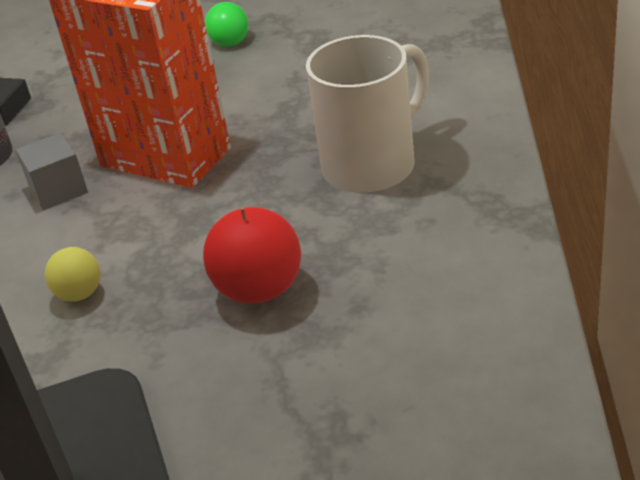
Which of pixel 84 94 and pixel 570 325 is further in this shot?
pixel 84 94

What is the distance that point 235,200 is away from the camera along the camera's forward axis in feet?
2.828

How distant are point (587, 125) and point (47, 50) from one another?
50.66 inches

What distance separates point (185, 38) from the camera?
0.826 meters

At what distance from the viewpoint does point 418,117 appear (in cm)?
92.3

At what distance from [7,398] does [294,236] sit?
26.9cm

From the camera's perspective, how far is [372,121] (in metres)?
0.807

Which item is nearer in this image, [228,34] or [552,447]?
[552,447]

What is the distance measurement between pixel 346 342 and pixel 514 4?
6.390 feet

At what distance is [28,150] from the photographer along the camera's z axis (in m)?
0.882

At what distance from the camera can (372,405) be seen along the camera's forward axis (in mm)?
677

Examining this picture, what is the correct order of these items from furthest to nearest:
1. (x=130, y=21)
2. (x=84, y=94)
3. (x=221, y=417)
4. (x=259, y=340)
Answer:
(x=84, y=94) > (x=130, y=21) > (x=259, y=340) > (x=221, y=417)

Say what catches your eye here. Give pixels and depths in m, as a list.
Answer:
- cube (52,171): 0.868 m

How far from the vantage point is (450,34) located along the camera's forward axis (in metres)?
1.026

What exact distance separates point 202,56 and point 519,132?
268 millimetres

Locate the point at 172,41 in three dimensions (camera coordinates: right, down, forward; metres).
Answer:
(-0.112, -0.151, 0.813)

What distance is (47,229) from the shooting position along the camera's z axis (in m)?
0.863

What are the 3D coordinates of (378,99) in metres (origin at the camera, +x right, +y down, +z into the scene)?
(0.044, -0.105, 0.797)
